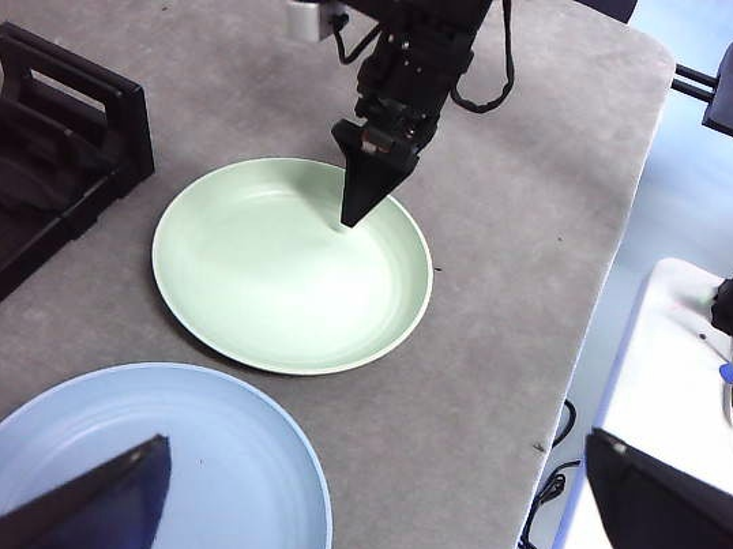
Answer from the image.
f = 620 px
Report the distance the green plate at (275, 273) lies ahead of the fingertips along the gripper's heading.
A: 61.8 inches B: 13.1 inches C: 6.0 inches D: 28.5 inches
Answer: B
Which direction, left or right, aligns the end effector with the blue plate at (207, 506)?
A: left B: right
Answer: A
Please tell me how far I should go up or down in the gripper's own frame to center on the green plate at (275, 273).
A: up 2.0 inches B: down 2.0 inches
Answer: B
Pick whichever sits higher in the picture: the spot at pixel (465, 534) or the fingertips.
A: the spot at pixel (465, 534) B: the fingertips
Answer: B
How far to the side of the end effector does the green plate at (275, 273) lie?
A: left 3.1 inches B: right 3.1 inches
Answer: A
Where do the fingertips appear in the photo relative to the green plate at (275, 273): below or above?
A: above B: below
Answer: B
